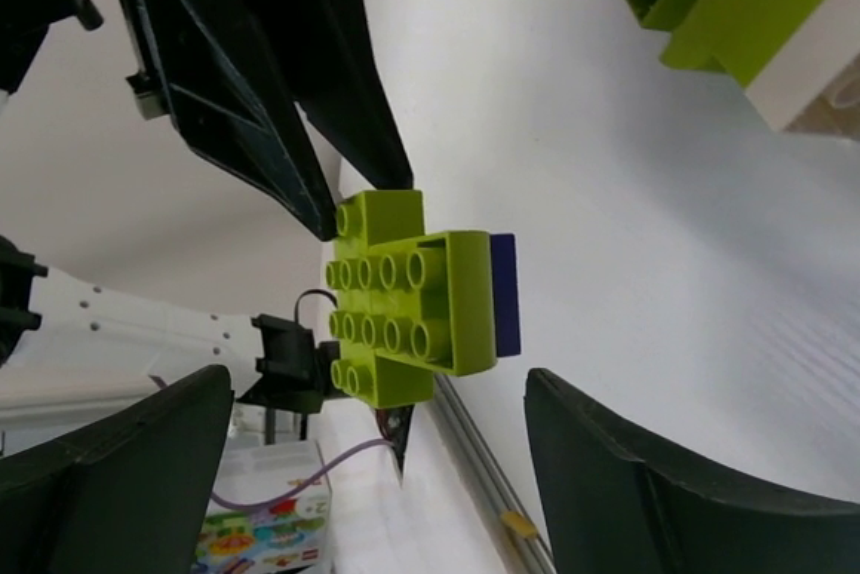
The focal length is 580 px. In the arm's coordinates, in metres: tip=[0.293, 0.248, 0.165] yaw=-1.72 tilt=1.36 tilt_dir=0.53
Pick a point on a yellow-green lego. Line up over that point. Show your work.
Yellow-green lego: pixel (412, 318)
Spot straight below the gripper: (795, 359)
Gap right in the picture ≈ 0.012 m (measured in the arm's xy plane; from this camera angle, the point appears left of the landing spot)
Gap up in the picture ≈ 0.016 m
Picture right, in the arm's axes = (cos(yaw), sin(yaw)) = (cos(-1.72), sin(-1.72)) = (-0.149, -0.989)
Picture up, in the arm's axes = (-sin(yaw), cos(yaw)) = (0.989, -0.149)
Move = gap right × picture right + gap up × picture up = 0.012 × (-0.149, -0.989) + 0.016 × (0.989, -0.149) = (0.014, -0.014) m
Goal = tip + move = (0.293, 0.248) + (0.014, -0.014) = (0.307, 0.234) m
Length of the move = √(0.014² + (-0.014)²) = 0.01980 m
Lined up already (within 0.02 m)? 0.01980 < 0.02, so yes
